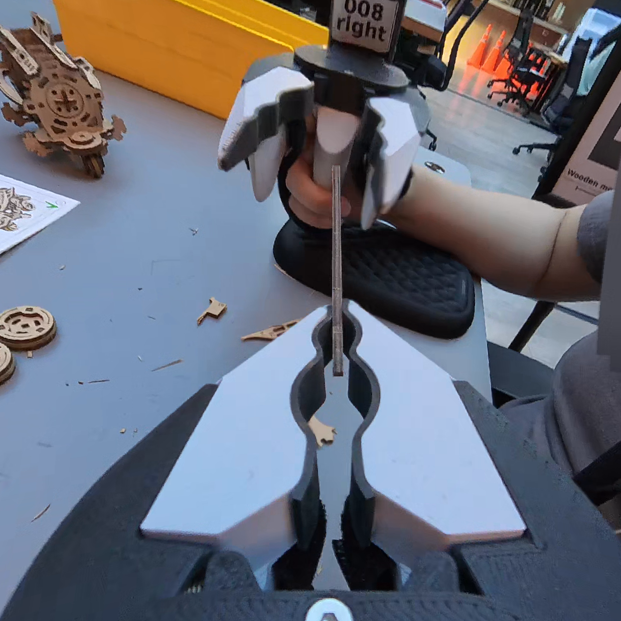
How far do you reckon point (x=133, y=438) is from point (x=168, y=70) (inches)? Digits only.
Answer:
18.5
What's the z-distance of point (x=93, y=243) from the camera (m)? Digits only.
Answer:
0.303
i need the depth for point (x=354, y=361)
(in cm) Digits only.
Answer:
10.2
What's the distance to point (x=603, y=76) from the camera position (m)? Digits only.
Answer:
0.602
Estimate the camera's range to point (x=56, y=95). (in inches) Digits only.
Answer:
12.9
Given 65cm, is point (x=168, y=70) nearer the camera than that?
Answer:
yes
